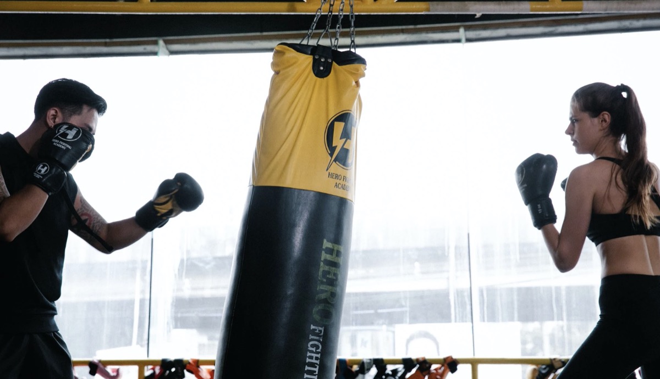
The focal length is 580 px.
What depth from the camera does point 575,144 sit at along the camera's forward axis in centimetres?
213

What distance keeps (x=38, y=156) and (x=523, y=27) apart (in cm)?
393

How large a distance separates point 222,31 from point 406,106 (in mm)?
1785

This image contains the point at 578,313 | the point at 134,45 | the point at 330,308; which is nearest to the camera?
the point at 330,308

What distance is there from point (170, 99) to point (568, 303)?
3.51 metres

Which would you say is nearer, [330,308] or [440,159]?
[330,308]

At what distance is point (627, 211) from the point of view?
1.86m

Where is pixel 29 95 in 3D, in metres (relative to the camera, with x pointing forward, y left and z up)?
(5.02, 2.62, 0.82)

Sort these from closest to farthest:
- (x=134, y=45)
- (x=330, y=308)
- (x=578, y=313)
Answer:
(x=330, y=308), (x=578, y=313), (x=134, y=45)

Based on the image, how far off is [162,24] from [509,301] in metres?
3.69

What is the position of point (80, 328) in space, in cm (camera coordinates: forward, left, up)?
(470, 204, -114)

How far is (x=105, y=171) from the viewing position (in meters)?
4.79

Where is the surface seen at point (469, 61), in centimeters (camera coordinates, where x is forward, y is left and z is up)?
(464, -113, 103)

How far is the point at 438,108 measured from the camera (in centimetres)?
452

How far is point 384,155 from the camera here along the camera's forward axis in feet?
14.8

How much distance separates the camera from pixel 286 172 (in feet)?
6.45

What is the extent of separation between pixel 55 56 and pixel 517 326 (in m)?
4.48

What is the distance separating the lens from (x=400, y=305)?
444 centimetres

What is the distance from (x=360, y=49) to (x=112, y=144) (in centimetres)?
225

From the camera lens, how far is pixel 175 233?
4707mm

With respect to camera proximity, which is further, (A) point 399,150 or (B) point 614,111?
(A) point 399,150

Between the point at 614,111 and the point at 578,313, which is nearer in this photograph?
the point at 614,111

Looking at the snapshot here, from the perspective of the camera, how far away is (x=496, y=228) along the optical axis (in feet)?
14.3
